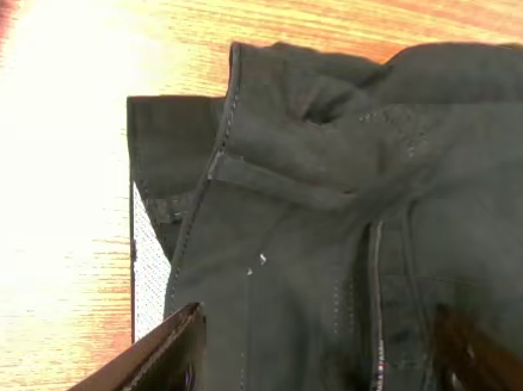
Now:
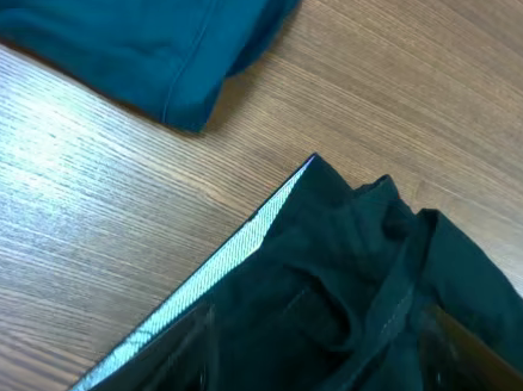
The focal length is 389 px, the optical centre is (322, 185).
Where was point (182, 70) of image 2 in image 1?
out of view
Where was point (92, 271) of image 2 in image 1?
out of view
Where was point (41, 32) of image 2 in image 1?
out of view
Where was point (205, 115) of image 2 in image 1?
out of view
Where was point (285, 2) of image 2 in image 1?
out of view
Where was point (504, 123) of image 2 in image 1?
out of view
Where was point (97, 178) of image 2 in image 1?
out of view
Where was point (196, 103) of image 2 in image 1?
out of view
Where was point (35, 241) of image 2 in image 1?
out of view
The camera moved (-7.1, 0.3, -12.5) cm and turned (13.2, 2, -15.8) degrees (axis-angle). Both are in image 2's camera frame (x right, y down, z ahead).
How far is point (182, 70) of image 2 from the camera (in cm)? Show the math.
Match in image 1: out of view, so can't triangulate
Depth: about 24.5 cm
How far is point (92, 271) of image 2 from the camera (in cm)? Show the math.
Match in image 1: out of view, so can't triangulate
Depth: about 24.9 cm
